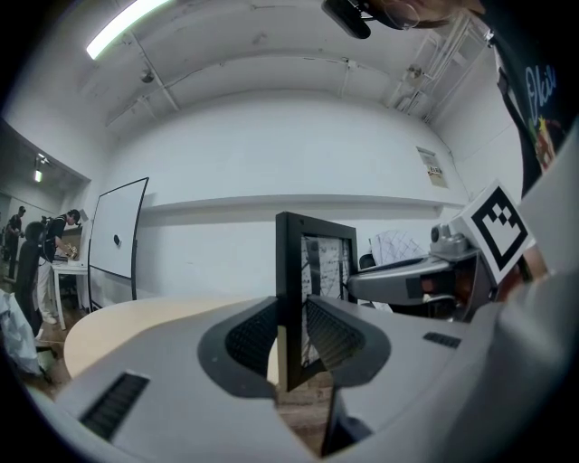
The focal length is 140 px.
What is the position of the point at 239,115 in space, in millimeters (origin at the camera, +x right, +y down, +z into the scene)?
(-520, -1220, 1124)

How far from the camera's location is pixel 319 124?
1085 mm

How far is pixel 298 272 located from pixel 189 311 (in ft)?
2.68

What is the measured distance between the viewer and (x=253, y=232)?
3.462ft

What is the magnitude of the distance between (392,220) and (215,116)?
6.884 feet

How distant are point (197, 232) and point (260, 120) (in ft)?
3.97

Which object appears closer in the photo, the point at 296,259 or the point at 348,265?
the point at 296,259

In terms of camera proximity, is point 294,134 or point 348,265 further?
point 294,134

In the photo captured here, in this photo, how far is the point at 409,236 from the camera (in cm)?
77.1

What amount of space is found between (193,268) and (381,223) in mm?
1654

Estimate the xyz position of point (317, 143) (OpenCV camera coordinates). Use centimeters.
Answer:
(24.8, -75.9, 103.9)

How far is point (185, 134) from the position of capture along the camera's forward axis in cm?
110.3

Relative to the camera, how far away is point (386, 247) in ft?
2.63

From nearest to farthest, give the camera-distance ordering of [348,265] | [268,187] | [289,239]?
[289,239] → [348,265] → [268,187]

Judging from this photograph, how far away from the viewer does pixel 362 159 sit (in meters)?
1.01

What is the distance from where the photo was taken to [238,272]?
3.283ft

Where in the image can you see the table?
(137,321)

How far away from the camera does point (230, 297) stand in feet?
2.99
